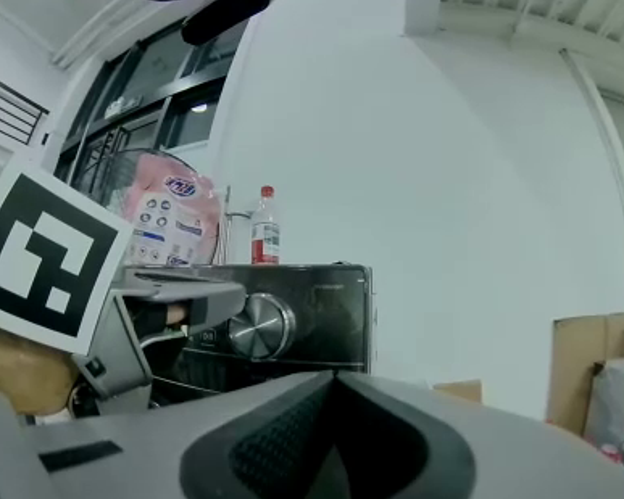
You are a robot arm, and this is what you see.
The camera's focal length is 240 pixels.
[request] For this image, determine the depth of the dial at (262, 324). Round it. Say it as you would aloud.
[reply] nine inches
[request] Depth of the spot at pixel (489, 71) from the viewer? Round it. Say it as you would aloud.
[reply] thirty-nine inches
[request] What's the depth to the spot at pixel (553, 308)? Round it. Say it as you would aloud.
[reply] twenty-eight inches
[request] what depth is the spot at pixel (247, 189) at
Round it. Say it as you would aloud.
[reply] forty-eight inches
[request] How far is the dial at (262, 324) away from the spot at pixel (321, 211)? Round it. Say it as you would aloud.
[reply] thirty-five inches
